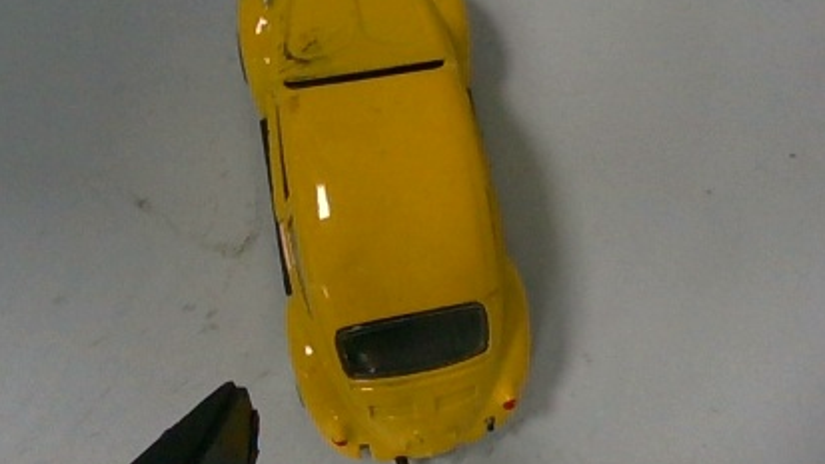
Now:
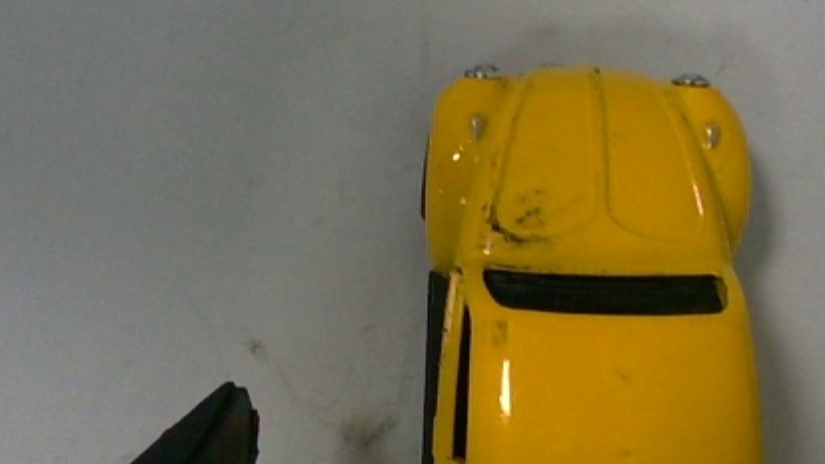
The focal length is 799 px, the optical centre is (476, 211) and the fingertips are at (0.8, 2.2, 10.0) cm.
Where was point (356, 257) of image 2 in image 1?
[205, 126]
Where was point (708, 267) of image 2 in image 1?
[435, 55]
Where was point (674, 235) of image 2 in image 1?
[410, 40]
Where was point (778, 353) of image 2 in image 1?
[522, 136]
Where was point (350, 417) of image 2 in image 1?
[223, 238]
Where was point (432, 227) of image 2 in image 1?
[253, 87]
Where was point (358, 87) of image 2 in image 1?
[184, 9]
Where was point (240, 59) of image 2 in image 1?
[90, 4]
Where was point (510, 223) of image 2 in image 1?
[298, 52]
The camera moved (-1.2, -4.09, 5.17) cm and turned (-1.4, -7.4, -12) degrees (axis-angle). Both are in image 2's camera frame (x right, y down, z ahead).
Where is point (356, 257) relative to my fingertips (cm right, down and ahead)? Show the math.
In image 1: (205, 126)
Lens distortion: small
Corrected for the turn = (205, 126) rotated by (1.4, 7.4, 12) degrees = (339, 67)
Disparity in y = 67 - 257 = -190 px
Pixels from centre = 67 - 211 = -144 px
Depth = (focal length * move down - pixels from centre * move ahead) / disparity = (799 * (-4.09) - (-144) * 5.17) / (-190) = (-3267.91 - (-744.48)) / (-190) = -2523.43 / (-190) = 13.3 cm
Right of the camera = (x - centre x) * depth / focal length = (356 - 476) * 13.3 / 799 = -2.0 cm
Down from the camera = (y - centre y) * depth / focal length = (257 - 211) * 13.3 / 799 = 0.8 cm
Offset = (right, down, depth) - fingertips = (-2.0, 0.8, 13.3) - (0.8, 2.2, 10.0) = (-2.8, -1.4, 3.3) cm
Is that point where the fingertips would close? no
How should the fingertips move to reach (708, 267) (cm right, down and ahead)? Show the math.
In image 1: (435, 55)
Lens distortion: small
Corrected for the turn = (435, 55) rotated by (1.4, 7.4, 12) degrees = (573, 40)
Disparity in y = 40 - 267 = -227 px
Pixels from centre = 40 - 211 = -171 px
Depth = (focal length * move down - pixels from centre * move ahead) / disparity = (799 * (-4.09) - (-171) * 5.17) / (-227) = (-3267.91 - (-884.07)) / (-227) = -2383.84 / (-227) = 10.5 cm
Right of the camera = (x - centre x) * depth / focal length = (708 - 476) * 10.5 / 799 = 3.0 cm
Down from the camera = (y - centre y) * depth / focal length = (267 - 211) * 10.5 / 799 = 0.7 cm
Offset = (right, down, depth) - fingertips = (3.0, 0.7, 10.5) - (0.8, 2.2, 10.0) = (2.2, -1.5, 0.5) cm
Is that point where the fingertips would close? maybe
